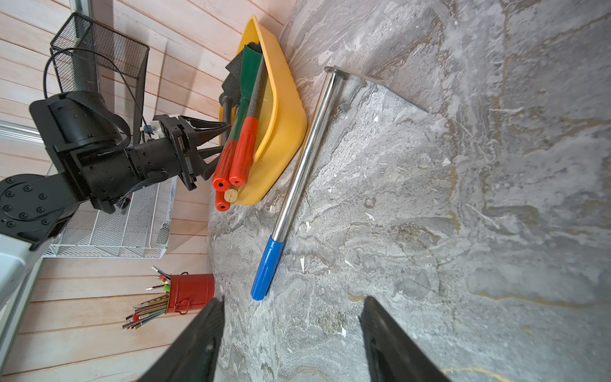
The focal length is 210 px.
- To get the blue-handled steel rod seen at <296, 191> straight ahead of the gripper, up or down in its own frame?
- Shift down.
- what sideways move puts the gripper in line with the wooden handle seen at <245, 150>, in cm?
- About 7.3 cm left, I think.
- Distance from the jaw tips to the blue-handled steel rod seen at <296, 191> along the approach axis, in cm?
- The blue-handled steel rod seen at <296, 191>: 22.3 cm.
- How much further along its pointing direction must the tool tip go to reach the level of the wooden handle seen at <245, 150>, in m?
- About 0.241 m.
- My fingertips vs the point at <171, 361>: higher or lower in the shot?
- The fingertips are higher in the shot.
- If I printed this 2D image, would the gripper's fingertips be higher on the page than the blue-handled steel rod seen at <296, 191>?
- No.
